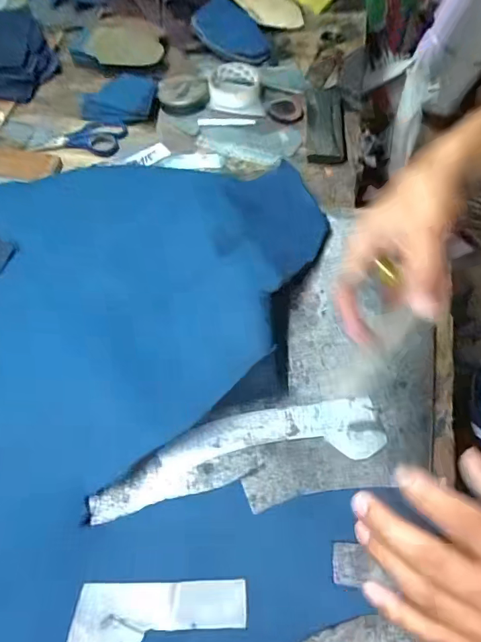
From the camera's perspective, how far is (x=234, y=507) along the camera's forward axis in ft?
1.255

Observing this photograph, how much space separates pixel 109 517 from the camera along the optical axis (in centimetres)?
38.2

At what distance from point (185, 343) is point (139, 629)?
28.5cm

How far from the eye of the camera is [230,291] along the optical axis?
0.506 meters

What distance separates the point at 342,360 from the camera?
0.439 meters

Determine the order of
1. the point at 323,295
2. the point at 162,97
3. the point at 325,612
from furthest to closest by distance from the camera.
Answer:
the point at 162,97, the point at 323,295, the point at 325,612

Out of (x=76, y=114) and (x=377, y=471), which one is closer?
(x=377, y=471)

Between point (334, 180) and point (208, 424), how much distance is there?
0.386 m

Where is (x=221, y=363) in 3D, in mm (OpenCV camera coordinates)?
(-23, 51, 519)

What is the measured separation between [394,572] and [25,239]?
50.9 centimetres

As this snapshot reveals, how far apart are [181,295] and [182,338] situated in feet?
0.177

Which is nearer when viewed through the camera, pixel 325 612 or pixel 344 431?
pixel 325 612

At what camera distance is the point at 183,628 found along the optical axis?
1.111 ft

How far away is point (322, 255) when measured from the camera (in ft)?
1.626

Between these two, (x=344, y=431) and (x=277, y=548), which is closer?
(x=277, y=548)

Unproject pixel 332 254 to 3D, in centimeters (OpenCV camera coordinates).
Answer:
(10.7, -7.8, 49.8)

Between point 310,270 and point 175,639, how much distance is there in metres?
0.367

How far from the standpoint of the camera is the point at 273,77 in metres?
0.740

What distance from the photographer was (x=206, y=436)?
41.5 centimetres

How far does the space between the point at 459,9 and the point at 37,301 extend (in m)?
1.974

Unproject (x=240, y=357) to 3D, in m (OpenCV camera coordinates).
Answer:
(0.000, 0.043, 0.515)

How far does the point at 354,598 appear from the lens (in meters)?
0.342

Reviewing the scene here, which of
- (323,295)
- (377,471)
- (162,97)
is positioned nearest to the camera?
(377,471)
